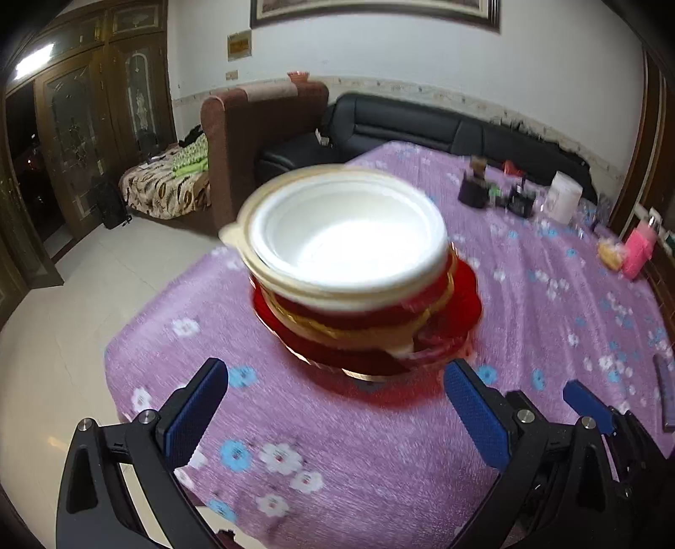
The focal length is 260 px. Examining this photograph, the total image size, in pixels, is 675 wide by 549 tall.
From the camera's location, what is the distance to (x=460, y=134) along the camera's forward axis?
1186 millimetres

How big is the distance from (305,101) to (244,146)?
1.858 ft

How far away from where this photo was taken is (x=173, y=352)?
185mm

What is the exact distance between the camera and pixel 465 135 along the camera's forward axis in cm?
117.5

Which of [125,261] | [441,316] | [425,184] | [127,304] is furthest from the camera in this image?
[125,261]

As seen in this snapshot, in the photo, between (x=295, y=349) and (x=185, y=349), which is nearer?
(x=295, y=349)

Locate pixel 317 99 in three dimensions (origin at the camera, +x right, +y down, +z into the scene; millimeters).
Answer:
(-131, -1244, 1434)

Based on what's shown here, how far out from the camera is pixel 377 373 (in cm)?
14.9

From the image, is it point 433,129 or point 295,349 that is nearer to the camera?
point 295,349

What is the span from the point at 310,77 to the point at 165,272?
5.684 feet

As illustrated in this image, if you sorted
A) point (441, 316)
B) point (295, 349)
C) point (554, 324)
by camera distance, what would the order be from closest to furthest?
1. point (295, 349)
2. point (441, 316)
3. point (554, 324)

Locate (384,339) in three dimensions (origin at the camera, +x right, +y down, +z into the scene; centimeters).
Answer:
(3.1, 3.6, 16.2)

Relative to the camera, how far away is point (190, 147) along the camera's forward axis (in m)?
1.737

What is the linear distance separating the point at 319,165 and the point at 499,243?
1.217 m

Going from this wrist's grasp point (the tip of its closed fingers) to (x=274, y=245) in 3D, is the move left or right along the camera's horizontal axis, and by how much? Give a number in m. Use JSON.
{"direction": "left", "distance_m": 0.040}

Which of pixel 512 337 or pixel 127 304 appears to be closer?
pixel 512 337

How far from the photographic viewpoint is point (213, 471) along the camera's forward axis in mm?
124

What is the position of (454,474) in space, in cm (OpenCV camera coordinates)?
(8.2, 13.3, 13.1)

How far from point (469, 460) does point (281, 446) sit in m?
0.135

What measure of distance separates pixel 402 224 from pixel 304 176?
3.58 inches

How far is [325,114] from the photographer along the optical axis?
148.7 cm

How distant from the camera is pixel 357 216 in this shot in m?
0.207

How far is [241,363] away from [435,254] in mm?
161

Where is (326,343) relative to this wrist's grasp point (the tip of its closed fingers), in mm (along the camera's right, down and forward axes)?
(-6, 3, 30)

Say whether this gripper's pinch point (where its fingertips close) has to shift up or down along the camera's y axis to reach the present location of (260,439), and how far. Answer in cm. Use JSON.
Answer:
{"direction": "down", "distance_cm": 7.0}

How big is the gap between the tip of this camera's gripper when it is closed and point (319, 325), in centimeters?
3.2

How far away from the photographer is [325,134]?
4.888ft
